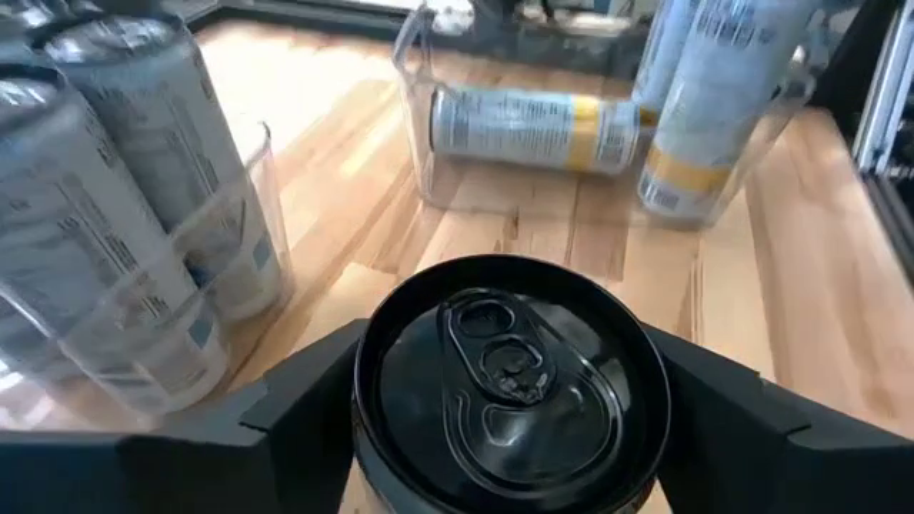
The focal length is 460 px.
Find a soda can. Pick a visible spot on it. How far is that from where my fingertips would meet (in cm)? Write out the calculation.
Where the fingertips would meet: at (503, 341), depth ≈ 11.0 cm
Soda can: at (560, 130), depth ≈ 32.4 cm
Ahead = object depth − fingertip depth = 32.4 − 11.0 = 21.4 cm
Right of the fingertips ≈ 6.0 cm
Down from the fingertips ≈ -11.0 cm
Straight-line distance = √(ahead² + right² + down²) = √(21.4² + 6.0² + (-11.0)²) = 24.8 cm
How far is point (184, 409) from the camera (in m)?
0.232
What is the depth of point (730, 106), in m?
0.268
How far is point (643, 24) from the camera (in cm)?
47.2
